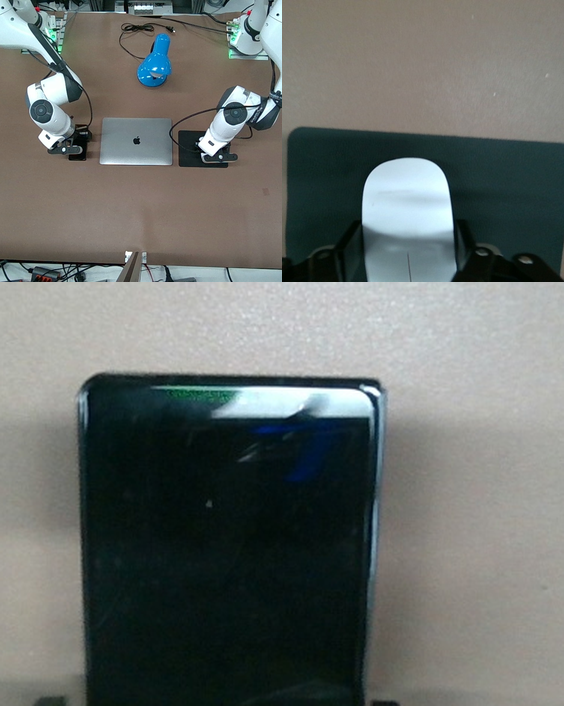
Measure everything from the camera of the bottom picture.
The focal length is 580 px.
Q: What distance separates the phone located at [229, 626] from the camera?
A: It's about 5.5 inches away.
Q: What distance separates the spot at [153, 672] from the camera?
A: It's about 5.5 inches away.
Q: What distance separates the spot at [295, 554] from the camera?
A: It's about 5.4 inches away.
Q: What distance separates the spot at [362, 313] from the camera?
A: It's about 5.5 inches away.
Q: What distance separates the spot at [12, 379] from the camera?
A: It's about 5.7 inches away.
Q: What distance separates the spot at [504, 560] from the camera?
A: It's about 5.8 inches away.
